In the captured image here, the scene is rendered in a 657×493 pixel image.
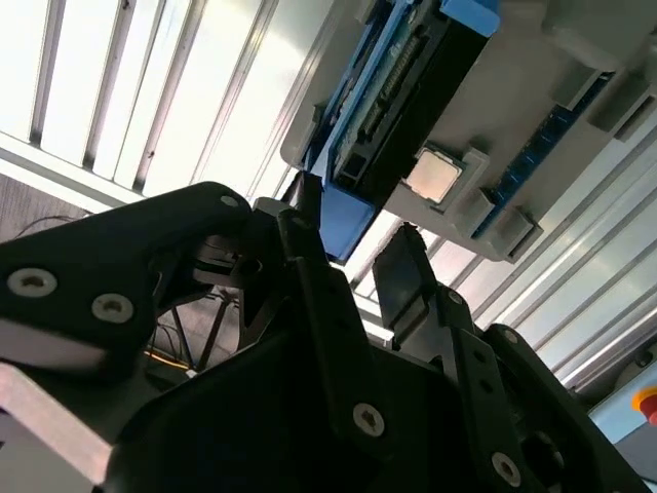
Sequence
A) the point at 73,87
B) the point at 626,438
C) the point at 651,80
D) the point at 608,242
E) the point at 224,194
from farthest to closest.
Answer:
the point at 626,438, the point at 608,242, the point at 73,87, the point at 651,80, the point at 224,194

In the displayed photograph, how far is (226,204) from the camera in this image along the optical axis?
10.5 centimetres

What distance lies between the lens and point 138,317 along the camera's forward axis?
0.217 feet

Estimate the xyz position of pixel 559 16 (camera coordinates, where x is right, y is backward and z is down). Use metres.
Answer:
(0.077, -0.133, -0.075)

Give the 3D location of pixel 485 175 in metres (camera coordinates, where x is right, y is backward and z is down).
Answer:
(0.118, -0.304, -0.052)

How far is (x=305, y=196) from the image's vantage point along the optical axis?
0.134m

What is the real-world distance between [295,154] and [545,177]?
0.616 feet

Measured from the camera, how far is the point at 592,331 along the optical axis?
0.394m

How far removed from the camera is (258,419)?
64 mm

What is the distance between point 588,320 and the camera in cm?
38.7

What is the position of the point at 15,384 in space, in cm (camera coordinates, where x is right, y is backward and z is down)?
(-4.7, -6.1, 2.1)

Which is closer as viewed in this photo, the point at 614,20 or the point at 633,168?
the point at 614,20

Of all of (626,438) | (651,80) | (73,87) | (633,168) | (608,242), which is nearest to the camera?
(651,80)

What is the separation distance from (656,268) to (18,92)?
20.90 inches

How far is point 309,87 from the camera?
27.5 cm

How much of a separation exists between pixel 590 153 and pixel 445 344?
0.890ft

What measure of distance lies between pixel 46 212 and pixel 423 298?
59.53 inches

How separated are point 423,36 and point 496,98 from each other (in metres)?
0.172

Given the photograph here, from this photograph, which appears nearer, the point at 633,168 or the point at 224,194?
the point at 224,194

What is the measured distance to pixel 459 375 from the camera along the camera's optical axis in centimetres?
8.6

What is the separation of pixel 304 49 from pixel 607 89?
0.661ft

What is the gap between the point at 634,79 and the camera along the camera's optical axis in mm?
258

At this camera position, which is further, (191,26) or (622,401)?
(622,401)
